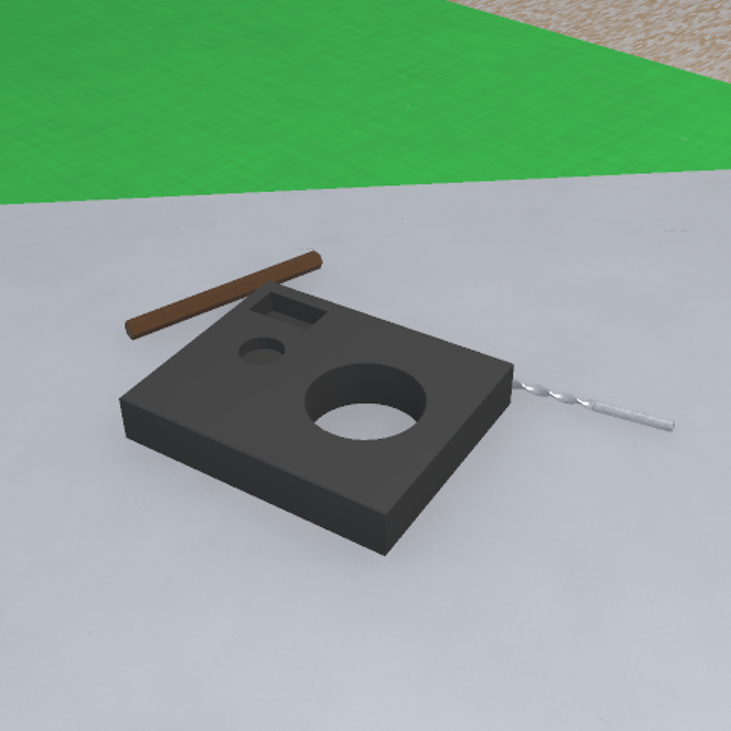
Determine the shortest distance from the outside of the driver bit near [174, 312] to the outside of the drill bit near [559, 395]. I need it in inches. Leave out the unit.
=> 4
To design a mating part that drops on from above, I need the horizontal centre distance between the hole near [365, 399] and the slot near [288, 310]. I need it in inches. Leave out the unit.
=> 2
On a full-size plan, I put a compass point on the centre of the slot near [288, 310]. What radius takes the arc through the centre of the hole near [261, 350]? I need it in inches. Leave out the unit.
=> 1
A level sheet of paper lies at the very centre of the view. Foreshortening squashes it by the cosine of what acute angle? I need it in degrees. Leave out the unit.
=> 53
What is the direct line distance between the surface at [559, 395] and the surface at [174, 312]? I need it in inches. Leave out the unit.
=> 6
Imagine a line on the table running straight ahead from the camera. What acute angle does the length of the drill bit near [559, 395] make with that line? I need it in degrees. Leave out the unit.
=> 64
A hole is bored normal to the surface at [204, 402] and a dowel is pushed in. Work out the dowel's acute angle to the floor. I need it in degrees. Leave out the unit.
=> 90
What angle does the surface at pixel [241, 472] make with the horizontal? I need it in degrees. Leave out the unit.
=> 90
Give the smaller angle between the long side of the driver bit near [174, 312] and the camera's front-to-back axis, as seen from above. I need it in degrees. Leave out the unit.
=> 54
